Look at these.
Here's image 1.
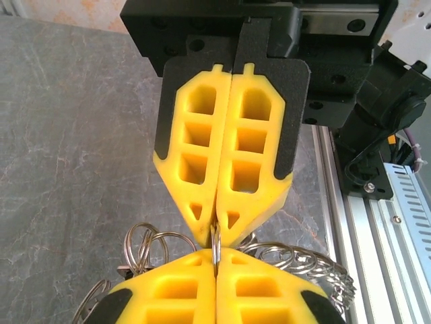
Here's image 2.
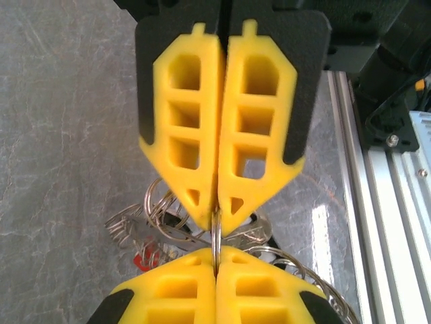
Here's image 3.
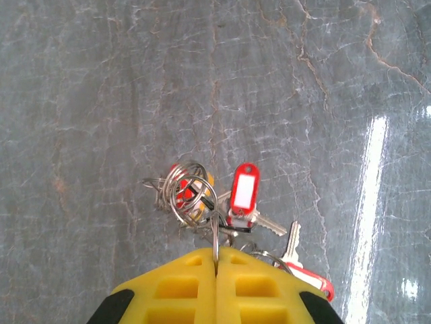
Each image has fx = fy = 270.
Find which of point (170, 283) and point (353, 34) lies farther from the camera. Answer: point (353, 34)
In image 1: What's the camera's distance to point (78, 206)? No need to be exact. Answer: 32 centimeters
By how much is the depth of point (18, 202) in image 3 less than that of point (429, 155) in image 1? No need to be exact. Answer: 16 centimeters
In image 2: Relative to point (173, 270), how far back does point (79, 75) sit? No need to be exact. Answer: 33 centimeters
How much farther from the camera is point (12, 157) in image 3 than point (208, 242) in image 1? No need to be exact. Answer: 19 centimeters
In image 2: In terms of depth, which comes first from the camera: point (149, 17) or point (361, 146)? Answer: point (149, 17)
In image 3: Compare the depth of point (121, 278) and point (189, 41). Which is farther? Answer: point (189, 41)
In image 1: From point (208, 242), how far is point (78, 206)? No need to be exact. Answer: 28 centimeters
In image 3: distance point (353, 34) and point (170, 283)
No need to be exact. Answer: 29 centimeters
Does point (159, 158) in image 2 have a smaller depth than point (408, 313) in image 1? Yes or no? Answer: yes
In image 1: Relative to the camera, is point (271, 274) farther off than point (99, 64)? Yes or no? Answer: no
